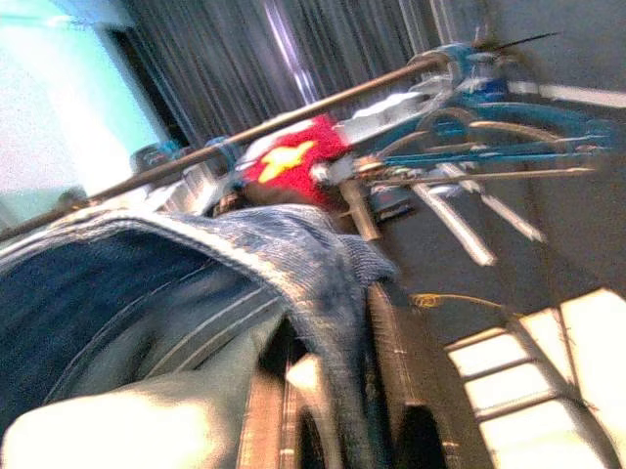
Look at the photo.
Q: What depth would a depth sensor at the camera report for pixel (261, 242)?
A: 8.6 cm
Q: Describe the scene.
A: A blurry, tilted view shows blue denim clothing close to the camera, with a long rod running diagonally behind it. Blue hangers and a red item with a yellow patch are near the rod. Dark curtains, a bright area at the left and a dark floor with a bright patch fill the background.
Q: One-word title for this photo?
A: Laundry
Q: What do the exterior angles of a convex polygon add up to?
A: They add up to 360 degrees, taking one at each vertex.
Q: I want to know how far pixel (404, 325) is from the camera.
A: 7.7 cm
Q: Is the waistband located at (294, 245) further away from the camera than pixel (453, 403)? Yes or no?
A: yes
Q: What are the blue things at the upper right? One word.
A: Hangers
Q: Where along the depth axis is pixel (459, 60), counting from the camera?
A: 52.6 cm
